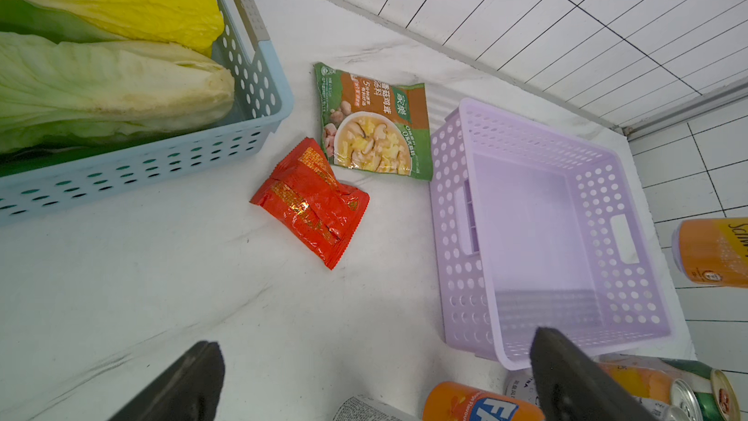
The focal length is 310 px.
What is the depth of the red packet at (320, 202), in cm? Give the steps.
True size ≈ 9.7 cm
Endpoints: (276, 166), (354, 231)
Size in pixels = √((354 − 276)² + (231 − 166)²) = 102 px
Distance = focal length × true size / size in pixels = 310 × 9.7 / 102 = 29.5 cm
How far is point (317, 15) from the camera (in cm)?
40.1
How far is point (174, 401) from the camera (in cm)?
6.9
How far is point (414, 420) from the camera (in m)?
0.207
